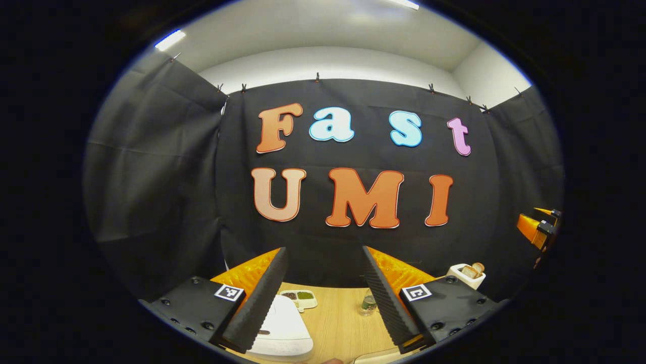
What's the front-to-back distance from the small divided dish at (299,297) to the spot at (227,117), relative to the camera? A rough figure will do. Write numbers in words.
three hundred thirty-eight millimetres
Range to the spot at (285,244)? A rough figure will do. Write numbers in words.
seven hundred ninety-nine millimetres
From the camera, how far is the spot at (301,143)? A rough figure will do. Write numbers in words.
eight hundred eight millimetres
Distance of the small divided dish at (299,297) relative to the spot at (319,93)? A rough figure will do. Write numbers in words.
one thousand two hundred nineteen millimetres
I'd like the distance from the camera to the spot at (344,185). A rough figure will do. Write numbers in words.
seven hundred thirty-nine millimetres
